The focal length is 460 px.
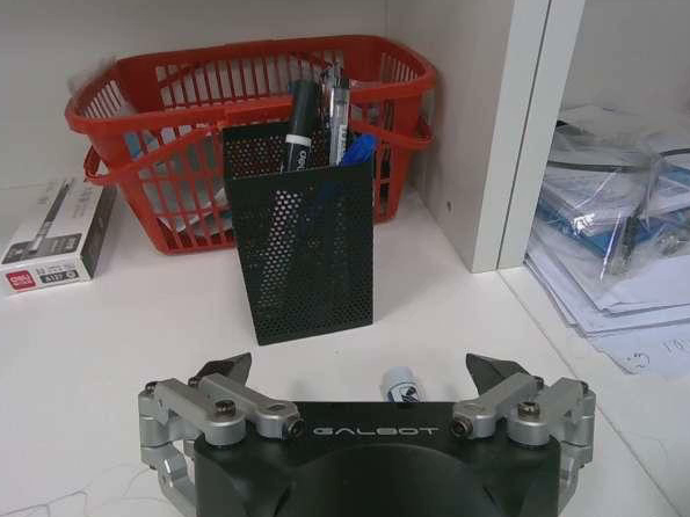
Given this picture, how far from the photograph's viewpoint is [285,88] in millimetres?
439

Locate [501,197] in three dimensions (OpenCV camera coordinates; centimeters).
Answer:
(9.8, -3.8, 28.6)

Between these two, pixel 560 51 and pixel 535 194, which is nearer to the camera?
pixel 560 51

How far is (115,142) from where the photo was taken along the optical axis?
0.900ft

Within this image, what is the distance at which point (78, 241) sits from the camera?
1.087 feet

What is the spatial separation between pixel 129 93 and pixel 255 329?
26.4 cm

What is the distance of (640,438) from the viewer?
0.216 meters

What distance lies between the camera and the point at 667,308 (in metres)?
0.274

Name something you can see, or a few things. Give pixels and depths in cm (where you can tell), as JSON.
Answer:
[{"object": "red basket", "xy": [249, 97]}, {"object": "small box", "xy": [56, 235], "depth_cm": 33.9}, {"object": "black mesh pen holder", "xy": [306, 245]}]

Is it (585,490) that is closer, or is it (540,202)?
(585,490)

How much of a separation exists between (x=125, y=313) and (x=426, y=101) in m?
0.272

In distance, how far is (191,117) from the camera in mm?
268

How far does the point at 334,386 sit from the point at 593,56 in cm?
47.8

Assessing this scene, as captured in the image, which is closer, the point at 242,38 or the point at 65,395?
the point at 65,395

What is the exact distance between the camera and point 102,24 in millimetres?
389

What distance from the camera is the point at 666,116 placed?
0.548m

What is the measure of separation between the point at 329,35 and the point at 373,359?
323 mm

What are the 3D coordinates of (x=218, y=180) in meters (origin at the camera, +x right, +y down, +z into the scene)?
(-0.087, -0.054, 0.310)
